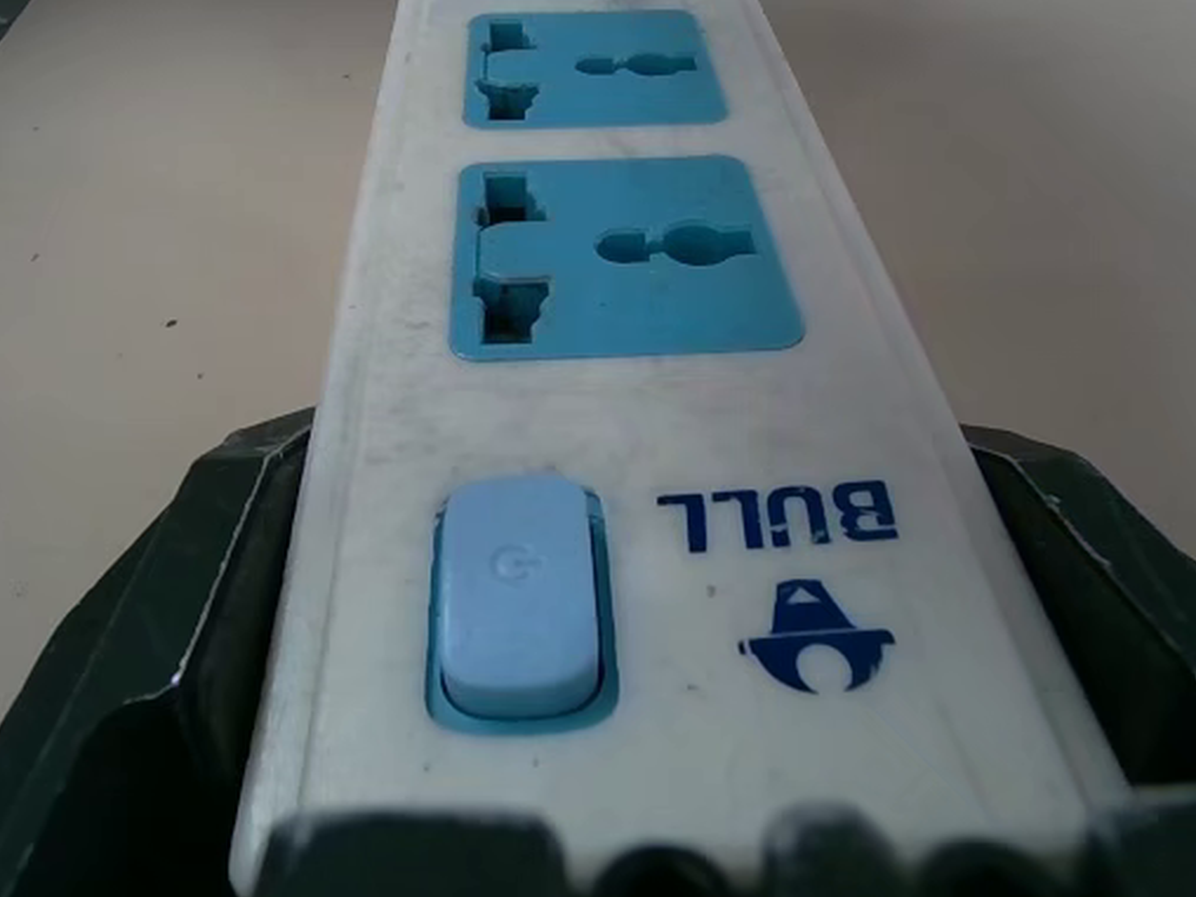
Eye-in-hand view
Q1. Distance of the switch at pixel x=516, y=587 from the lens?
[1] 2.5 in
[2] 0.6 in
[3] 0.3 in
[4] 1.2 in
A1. [1] 2.5 in

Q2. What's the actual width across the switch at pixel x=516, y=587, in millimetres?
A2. 11 mm

